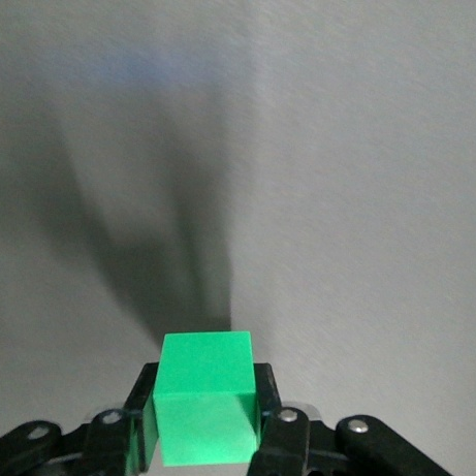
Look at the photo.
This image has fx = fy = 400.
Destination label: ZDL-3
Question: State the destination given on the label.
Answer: ZDL-3

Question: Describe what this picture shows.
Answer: A black gripper holds a bright green cube between its fingers in front of a plain grey surface with a dark shadow on it.

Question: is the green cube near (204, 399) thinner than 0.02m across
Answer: No.

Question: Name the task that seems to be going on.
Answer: Gripping a green cube

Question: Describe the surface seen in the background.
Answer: A plain, light grey surface

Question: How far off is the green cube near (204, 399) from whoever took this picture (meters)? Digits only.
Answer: 0.134

